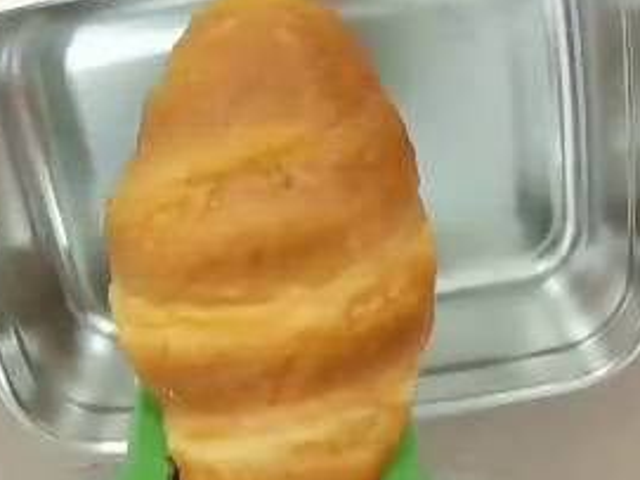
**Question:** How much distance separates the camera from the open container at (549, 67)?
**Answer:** 24.3 centimetres

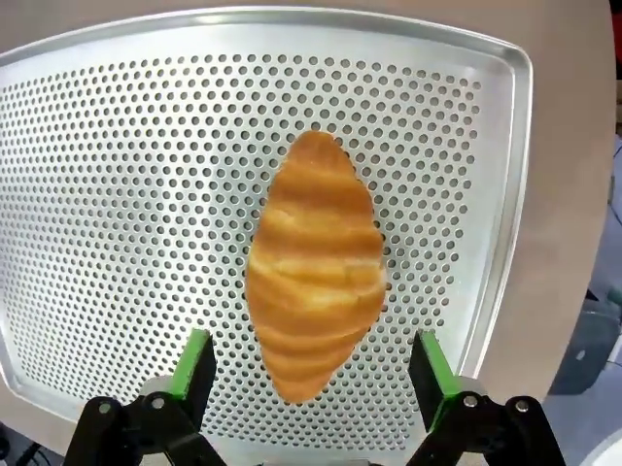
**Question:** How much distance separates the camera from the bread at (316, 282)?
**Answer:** 14.9 centimetres

